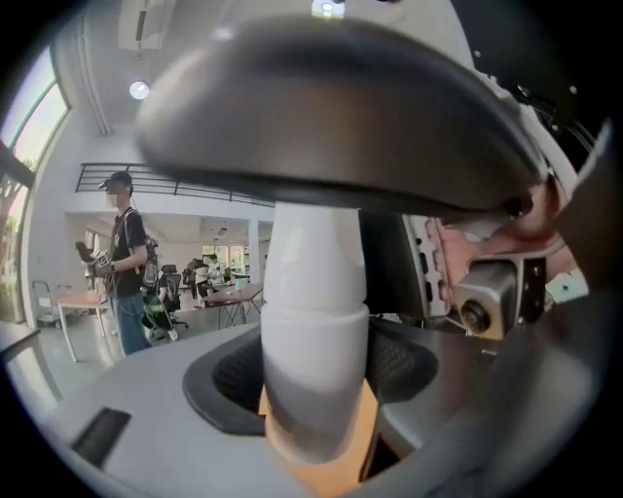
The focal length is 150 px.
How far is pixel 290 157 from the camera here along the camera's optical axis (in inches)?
6.07

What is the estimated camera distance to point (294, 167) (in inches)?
6.06

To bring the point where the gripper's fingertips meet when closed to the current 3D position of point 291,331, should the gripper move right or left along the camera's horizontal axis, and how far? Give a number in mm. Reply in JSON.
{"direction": "left", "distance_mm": 29}

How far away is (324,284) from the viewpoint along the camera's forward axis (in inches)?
5.34

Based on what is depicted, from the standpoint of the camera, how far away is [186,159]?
0.155m

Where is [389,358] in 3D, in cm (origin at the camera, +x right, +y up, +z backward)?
(9.2, -13.2, -13.2)

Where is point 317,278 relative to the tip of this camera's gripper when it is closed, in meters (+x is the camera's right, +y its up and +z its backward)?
(-0.001, 0.022, -0.026)

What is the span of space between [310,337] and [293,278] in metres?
0.070

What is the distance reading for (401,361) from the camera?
0.426 feet

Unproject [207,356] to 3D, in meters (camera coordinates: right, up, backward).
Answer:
(-0.134, -0.146, -0.141)

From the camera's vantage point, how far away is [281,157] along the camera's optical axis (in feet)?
0.506

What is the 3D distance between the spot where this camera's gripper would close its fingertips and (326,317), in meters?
0.029

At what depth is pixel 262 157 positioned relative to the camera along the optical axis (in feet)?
0.506

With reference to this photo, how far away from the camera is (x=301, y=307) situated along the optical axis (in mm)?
137

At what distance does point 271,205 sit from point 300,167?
5426 millimetres

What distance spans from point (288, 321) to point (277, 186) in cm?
14.6

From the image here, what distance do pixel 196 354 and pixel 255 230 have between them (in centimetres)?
495.8

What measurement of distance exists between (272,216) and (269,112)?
17.262 feet

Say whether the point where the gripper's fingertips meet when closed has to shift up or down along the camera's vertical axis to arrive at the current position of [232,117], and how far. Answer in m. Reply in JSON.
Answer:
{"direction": "up", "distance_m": 0.237}

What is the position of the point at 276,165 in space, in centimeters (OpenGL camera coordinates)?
(-3.8, 9.1, -15.4)

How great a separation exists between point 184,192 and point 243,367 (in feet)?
17.053

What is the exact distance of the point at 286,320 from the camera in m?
0.141
